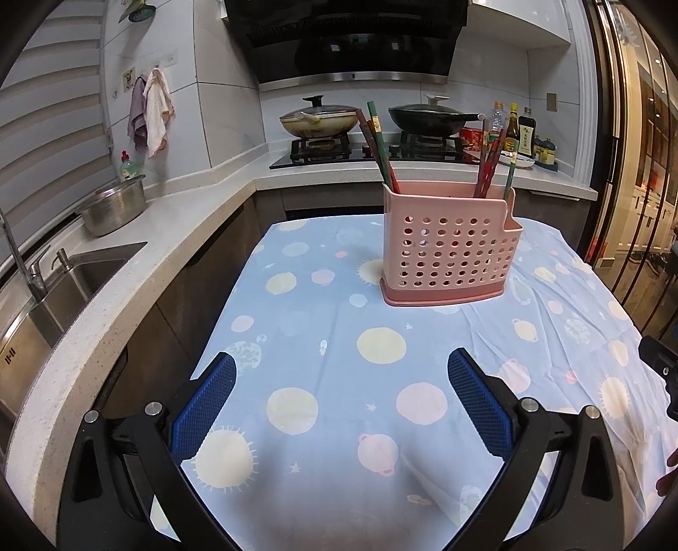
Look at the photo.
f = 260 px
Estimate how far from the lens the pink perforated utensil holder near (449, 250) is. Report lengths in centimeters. About 28.3 cm.
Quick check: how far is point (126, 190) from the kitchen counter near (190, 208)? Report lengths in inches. About 10.1 in.
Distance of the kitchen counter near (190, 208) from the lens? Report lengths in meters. About 0.573 m.
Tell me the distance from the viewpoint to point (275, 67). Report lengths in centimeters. About 87.6 cm.
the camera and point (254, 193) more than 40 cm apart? Yep.
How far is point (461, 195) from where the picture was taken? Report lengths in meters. About 0.302 m.
